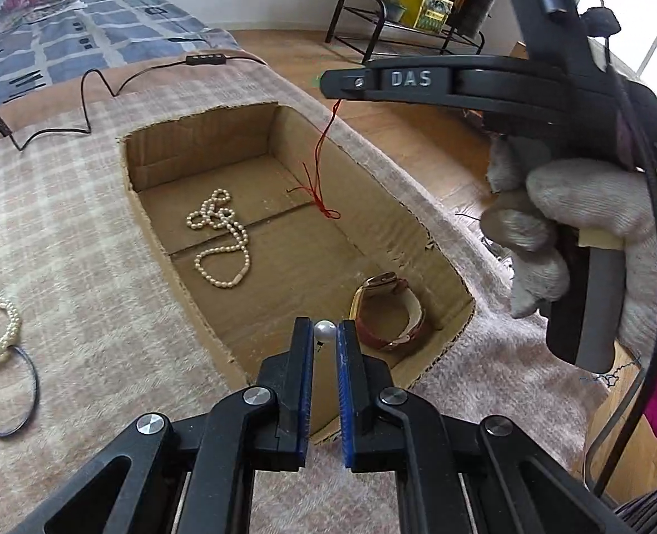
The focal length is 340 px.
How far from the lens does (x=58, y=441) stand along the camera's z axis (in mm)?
143

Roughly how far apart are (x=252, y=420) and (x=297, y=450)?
13mm

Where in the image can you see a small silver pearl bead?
(325, 331)

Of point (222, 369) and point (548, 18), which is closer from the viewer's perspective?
point (548, 18)

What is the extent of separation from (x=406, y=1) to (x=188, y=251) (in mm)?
2157

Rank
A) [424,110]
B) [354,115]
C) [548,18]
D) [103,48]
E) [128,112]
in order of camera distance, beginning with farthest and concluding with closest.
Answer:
[424,110]
[354,115]
[103,48]
[128,112]
[548,18]

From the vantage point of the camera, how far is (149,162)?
0.833 ft

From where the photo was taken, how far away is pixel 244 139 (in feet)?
1.023

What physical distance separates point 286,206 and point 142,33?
0.618 metres

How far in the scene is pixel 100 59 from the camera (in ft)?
1.403

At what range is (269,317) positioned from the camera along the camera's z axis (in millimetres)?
241

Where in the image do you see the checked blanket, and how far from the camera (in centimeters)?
(88,292), 20.7 centimeters

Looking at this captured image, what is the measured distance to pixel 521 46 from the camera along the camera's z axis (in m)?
1.311

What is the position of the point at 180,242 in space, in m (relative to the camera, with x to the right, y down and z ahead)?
(-0.115, -0.018, 0.250)

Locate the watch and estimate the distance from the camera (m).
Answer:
(391, 311), 0.267 m

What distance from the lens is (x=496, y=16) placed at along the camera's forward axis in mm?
2060

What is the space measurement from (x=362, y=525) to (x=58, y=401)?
0.690ft

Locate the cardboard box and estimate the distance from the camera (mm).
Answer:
(410, 225), 268 mm

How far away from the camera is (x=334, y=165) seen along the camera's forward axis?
29.8cm

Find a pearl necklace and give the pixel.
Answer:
(234, 251)

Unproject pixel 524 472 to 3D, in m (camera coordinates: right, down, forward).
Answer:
(0.045, 0.048, 0.059)

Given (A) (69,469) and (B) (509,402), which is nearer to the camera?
(A) (69,469)
